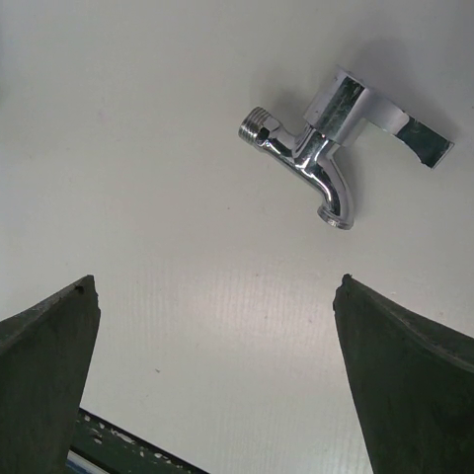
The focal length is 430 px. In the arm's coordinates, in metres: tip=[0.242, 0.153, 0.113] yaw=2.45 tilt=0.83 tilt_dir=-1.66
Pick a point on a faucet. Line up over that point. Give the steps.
Faucet: at (348, 106)
Spot straight below the gripper: (317, 229)
Gap right in the picture ≈ 0.017 m
Gap up in the picture ≈ 0.065 m
Picture right, in the arm's axes = (cos(yaw), sin(yaw)) = (cos(2.45), sin(2.45)) = (-0.770, 0.638)
Picture up, in the arm's axes = (-sin(yaw), cos(yaw)) = (-0.638, -0.770)
Move = gap right × picture right + gap up × picture up = 0.017 × (-0.770, 0.638) + 0.065 × (-0.638, -0.770) = (-0.055, -0.039) m
Target = tip + move = (0.242, 0.153) + (-0.055, -0.039) = (0.187, 0.114) m
Length of the move = √((-0.055)² + (-0.039)²) = 0.067 m
Lined up to begin with (within 0.02 m)? 0.067 ≥ 0.02, so no
